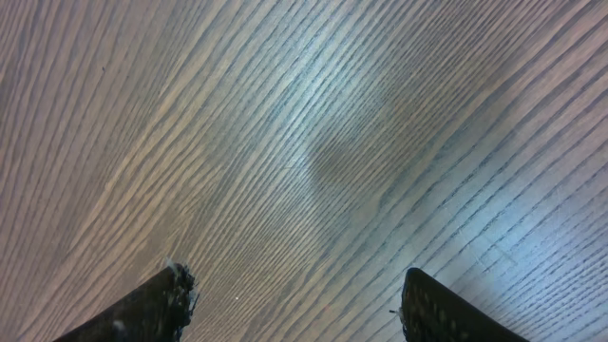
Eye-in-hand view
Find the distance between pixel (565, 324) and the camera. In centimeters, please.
around 20 centimeters
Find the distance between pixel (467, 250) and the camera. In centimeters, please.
around 20 centimeters
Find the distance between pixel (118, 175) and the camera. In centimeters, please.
around 25 centimeters
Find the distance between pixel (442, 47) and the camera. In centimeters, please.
around 18 centimeters
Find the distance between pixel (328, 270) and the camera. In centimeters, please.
around 23 centimeters
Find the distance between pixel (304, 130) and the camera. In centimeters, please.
around 21 centimeters
